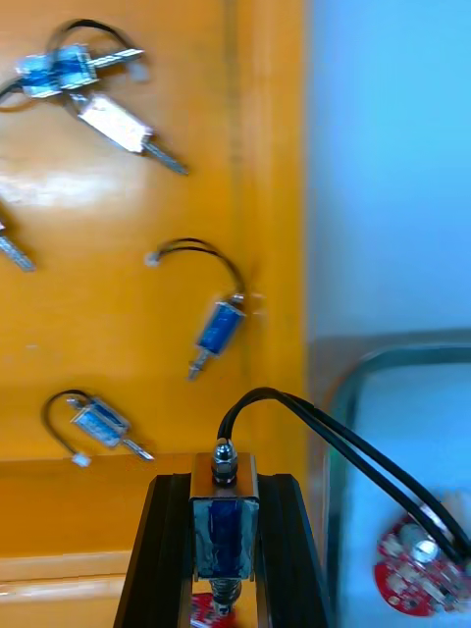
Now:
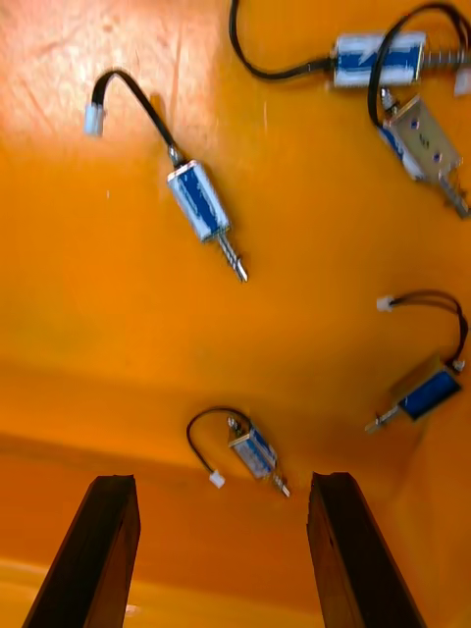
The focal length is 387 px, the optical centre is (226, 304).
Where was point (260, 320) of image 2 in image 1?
[66, 303]
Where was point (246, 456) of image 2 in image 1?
[91, 428]
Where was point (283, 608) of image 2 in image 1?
[127, 549]
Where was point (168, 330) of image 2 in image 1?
out of view
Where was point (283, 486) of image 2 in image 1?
[141, 450]
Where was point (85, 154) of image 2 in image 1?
out of view
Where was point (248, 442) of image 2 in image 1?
[90, 414]
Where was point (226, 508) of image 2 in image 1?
[90, 483]
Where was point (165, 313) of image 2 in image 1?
out of view
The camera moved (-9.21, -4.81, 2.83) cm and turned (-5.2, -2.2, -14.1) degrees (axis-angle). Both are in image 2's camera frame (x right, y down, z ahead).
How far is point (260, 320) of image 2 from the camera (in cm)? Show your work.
Match in image 1: (66, 303)
Lens distortion: small
Corrected for the turn = (66, 303) rotated by (5.2, 2.2, 14.1) degrees = (91, 231)
Shift in x = 91 - 260 = -169 px
Pixels from centre = 91 - 226 = -135 px
Depth = (focal length * move right - pixels from centre * move ahead) / shift = (387 * (-9.21) - (-135) * 2.83) / (-169) = (-3564.27 - (-382.05)) / (-169) = -3182.22 / (-169) = 18.8 cm
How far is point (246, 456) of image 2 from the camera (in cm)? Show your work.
Match in image 1: (91, 428)
Lens distortion: small
Corrected for the turn = (91, 428) rotated by (5.2, 2.2, 14.1) degrees = (89, 356)
Shift in x = 89 - 246 = -157 px
Pixels from centre = 89 - 226 = -137 px
Depth = (focal length * move right - pixels from centre * move ahead) / shift = (387 * (-9.21) - (-137) * 2.83) / (-157) = (-3564.27 - (-387.71)) / (-157) = -3176.56 / (-157) = 20.2 cm
